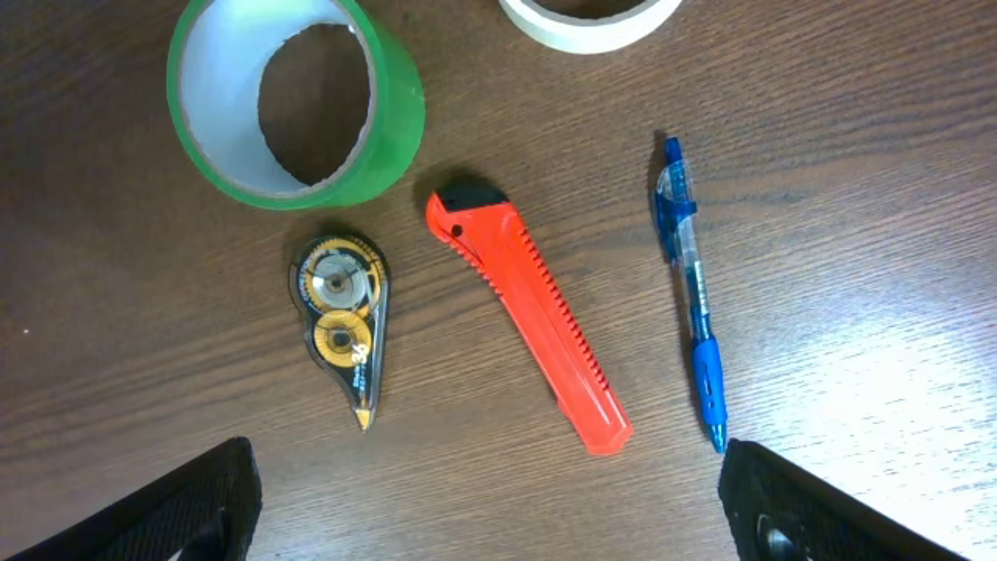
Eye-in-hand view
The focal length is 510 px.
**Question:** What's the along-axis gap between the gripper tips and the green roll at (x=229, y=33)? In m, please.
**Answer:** 0.153 m

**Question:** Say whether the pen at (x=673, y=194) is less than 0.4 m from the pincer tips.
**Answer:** yes

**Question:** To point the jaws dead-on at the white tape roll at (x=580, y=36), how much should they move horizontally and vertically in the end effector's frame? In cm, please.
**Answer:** 3.3 cm right, then 7.6 cm up

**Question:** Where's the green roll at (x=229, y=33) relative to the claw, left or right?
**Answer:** left

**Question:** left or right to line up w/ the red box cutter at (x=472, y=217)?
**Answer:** left

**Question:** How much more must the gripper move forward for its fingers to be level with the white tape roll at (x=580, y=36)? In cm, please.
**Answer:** 14.9 cm

